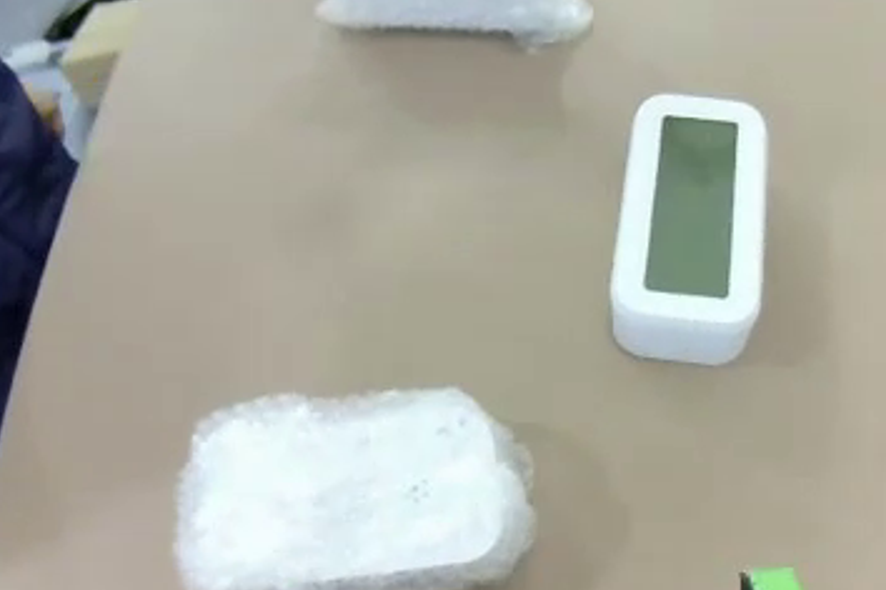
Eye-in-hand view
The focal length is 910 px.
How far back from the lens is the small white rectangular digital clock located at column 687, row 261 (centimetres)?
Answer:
42.2 cm
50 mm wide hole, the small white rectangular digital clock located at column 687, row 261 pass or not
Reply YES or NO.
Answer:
NO
